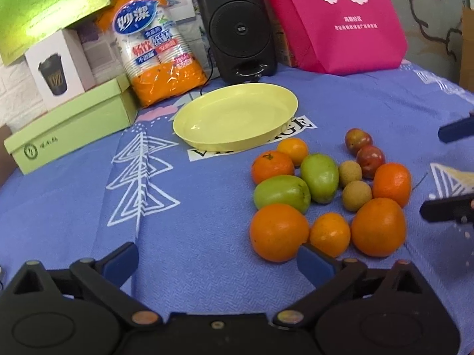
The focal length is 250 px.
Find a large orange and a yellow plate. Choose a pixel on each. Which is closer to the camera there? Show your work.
Large orange: at (278, 229), depth ≈ 16.0 cm
Yellow plate: at (239, 117), depth ≈ 35.5 cm
Depths: 16.0 < 35.5
Closer: large orange
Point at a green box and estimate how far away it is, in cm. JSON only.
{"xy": [104, 110], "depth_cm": 39.7}
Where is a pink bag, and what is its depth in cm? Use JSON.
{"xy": [337, 17], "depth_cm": 36.7}
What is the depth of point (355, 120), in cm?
29.0
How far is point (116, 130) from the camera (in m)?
0.422
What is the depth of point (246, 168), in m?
0.266
